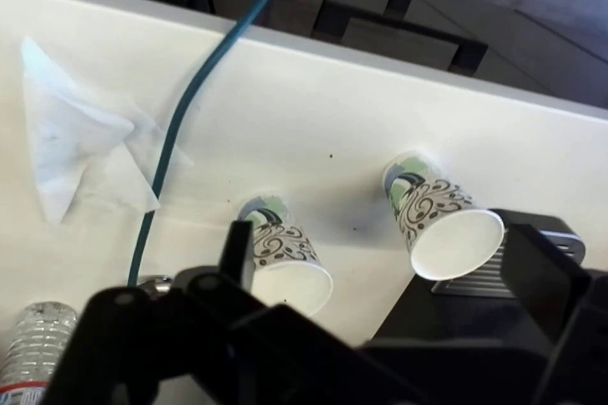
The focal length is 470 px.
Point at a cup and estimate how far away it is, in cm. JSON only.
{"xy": [451, 230], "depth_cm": 41.1}
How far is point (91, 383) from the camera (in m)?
0.083
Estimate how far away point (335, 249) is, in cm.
55.0
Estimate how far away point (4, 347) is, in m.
0.556
